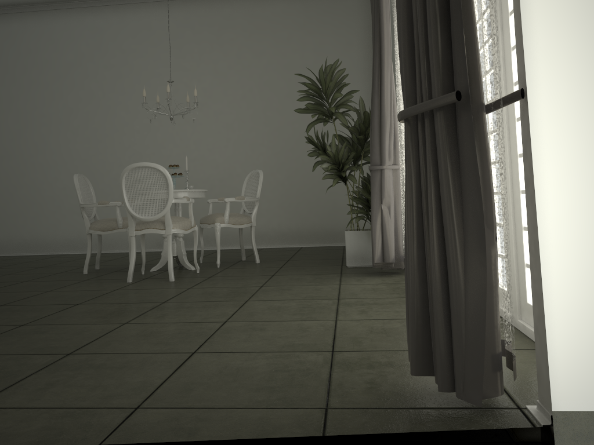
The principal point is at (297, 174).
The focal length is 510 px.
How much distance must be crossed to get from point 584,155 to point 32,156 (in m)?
8.29

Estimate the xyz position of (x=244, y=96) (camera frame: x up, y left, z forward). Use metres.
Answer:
(1.19, 0.80, 7.82)

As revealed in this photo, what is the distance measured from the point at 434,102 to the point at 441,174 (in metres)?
0.22

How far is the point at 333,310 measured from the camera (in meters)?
3.06

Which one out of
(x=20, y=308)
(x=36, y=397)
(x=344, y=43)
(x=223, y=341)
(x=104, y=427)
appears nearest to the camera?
(x=104, y=427)

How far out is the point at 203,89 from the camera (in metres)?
7.89

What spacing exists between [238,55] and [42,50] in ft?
10.5

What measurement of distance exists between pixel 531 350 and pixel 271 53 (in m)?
6.40

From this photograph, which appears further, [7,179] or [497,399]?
[7,179]

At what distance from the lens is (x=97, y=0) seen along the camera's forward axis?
8.13 metres

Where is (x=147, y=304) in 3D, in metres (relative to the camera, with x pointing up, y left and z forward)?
(-0.89, 1.01, 3.48)

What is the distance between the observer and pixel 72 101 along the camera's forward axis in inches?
319

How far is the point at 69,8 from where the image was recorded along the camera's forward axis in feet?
26.8

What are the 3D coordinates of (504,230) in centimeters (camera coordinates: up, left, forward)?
(-18, -65, 162)

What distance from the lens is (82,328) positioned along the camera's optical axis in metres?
2.84

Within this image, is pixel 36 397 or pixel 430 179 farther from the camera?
pixel 36 397

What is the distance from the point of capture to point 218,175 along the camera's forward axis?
7797 millimetres

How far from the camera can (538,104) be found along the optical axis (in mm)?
1573

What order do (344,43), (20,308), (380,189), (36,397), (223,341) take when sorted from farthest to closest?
(344,43), (380,189), (20,308), (223,341), (36,397)

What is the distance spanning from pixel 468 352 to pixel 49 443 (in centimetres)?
123

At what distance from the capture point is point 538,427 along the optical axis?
5.36ft

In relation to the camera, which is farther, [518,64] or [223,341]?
[223,341]

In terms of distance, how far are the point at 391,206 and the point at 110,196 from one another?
16.9 feet
